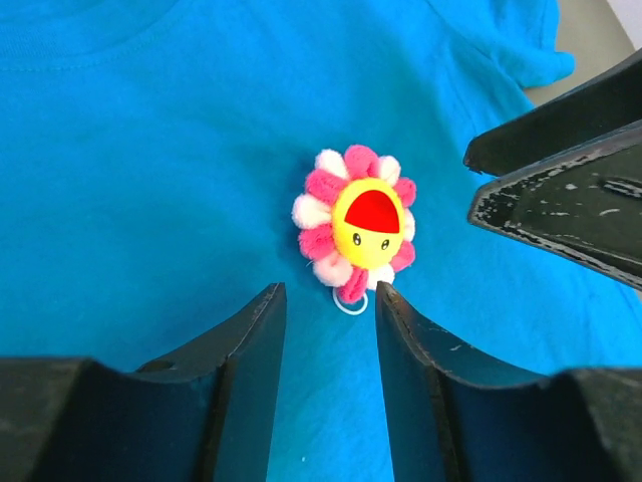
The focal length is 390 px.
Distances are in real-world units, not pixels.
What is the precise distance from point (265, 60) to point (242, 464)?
16.5 cm

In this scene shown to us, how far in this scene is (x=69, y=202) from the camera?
0.133 meters

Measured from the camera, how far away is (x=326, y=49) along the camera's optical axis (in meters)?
0.200

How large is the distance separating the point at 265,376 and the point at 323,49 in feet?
0.538

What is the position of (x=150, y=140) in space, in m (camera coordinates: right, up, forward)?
(-0.068, 0.039, 0.150)

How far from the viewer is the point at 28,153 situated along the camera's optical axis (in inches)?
5.10

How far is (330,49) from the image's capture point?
201 millimetres

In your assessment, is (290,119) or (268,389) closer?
(268,389)

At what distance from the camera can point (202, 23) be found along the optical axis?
16.9cm

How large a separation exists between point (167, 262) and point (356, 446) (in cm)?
11.2

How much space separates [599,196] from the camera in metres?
0.109

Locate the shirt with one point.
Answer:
(151, 181)

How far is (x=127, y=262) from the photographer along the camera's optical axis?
0.139 metres

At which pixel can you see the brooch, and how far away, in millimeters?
(356, 226), 166 millimeters

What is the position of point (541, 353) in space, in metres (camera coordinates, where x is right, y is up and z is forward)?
(0.132, -0.069, 0.238)

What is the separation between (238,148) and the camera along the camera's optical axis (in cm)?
16.8

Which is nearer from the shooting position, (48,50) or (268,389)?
(268,389)

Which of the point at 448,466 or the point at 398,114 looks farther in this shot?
the point at 398,114

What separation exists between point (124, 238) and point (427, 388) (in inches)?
4.68
